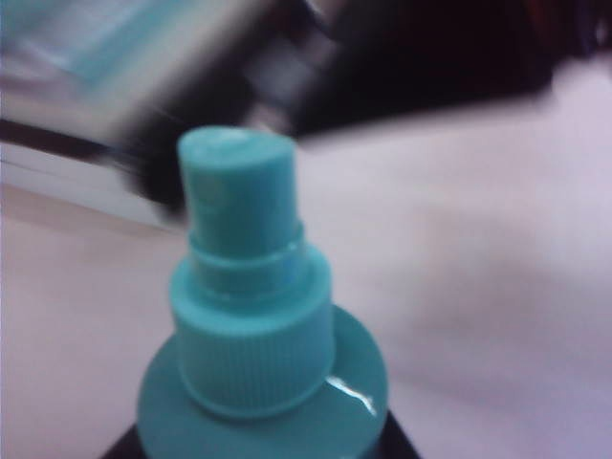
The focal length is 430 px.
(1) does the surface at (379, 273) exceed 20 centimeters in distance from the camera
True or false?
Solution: True.
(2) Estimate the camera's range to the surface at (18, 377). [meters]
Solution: About 0.227 meters.
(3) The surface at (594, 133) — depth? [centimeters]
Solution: I'd estimate 33.3 centimeters.
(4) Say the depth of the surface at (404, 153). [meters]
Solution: Roughly 0.331 meters.
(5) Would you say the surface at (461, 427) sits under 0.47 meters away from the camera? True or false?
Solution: True.
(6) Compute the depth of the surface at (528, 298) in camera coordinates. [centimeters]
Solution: I'd say 24.1 centimeters.
